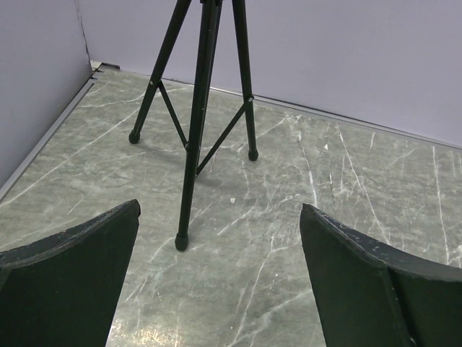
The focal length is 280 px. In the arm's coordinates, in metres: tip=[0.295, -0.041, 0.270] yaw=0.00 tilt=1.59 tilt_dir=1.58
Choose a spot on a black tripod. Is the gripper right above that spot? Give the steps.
Black tripod: at (209, 50)
Where the gripper would land: (182, 325)
Error right in the picture ~ -0.016 m (measured in the arm's xy plane; from this camera angle, the point appears right of the landing spot)
Error up in the picture ~ 0.187 m
Picture right, in the arm's axes = (cos(yaw), sin(yaw)) = (cos(0.00), sin(0.00)) = (1.000, 0.000)
Picture up, in the arm's axes = (-sin(yaw), cos(yaw)) = (0.000, 1.000)
Move = error right * picture right + error up * picture up = -0.016 * (1.000, 0.000) + 0.187 * (0.000, 1.000) = (-0.016, 0.187) m
Goal = tip + move = (0.295, -0.041) + (-0.016, 0.187) = (0.279, 0.146) m
Length of the move = sqrt((-0.016)**2 + 0.187**2) = 0.188 m
Lined up (within 0.02 m)? 0.188 >= 0.02, so no
